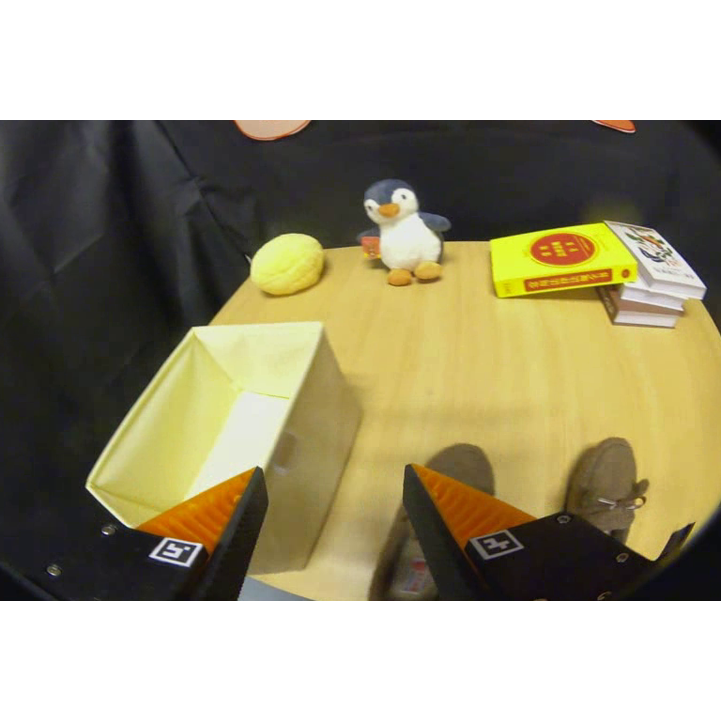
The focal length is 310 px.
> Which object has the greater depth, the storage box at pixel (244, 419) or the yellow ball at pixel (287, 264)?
The yellow ball.
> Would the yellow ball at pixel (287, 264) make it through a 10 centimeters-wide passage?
No.
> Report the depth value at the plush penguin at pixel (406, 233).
51.4 centimeters.
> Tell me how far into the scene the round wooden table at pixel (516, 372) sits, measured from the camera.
35.4 centimeters.
